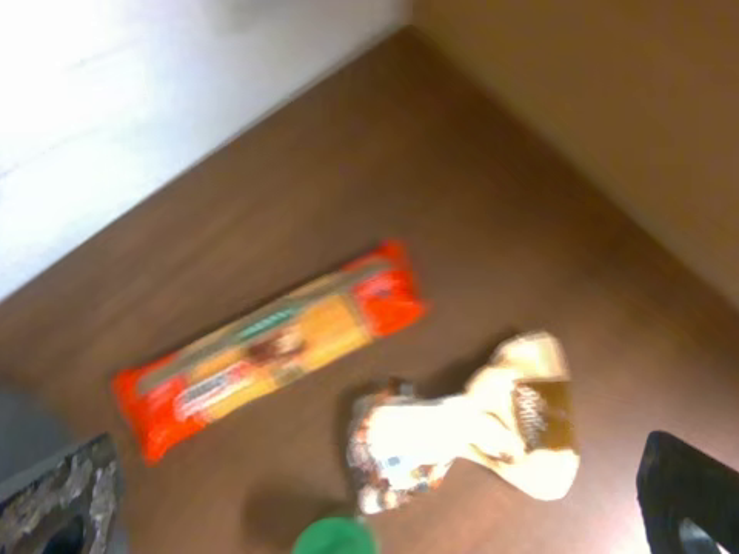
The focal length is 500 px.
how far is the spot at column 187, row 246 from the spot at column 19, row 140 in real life approx. 18.8 centimeters
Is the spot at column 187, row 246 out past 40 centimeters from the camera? yes
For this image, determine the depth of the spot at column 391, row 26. approx. 66.6 centimeters
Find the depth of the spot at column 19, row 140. approx. 45.0 centimeters
